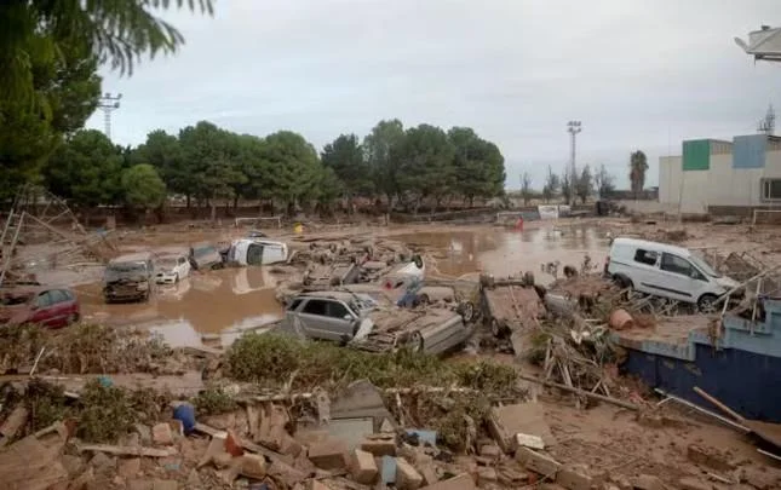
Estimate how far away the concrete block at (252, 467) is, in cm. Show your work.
Edge pixels: (253, 453), (254, 479)
Physical span ≈ 27.6 cm
Span in the image = sqrt((254 - 253)^2 + (479 - 453)^2) = 26 px
Focal length ≈ 640 px
Depth = focal length * physical span / span in the image = 640 * 27.6 / 26 = 679.4 cm
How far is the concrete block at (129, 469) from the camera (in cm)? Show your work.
Edge pixels: (117, 468), (140, 468)
Physical span ≈ 23.7 cm
Span in the image = 140 - 117 = 23 px
Depth = focal length * physical span / span in the image = 640 * 23.7 / 23 = 659.5 cm
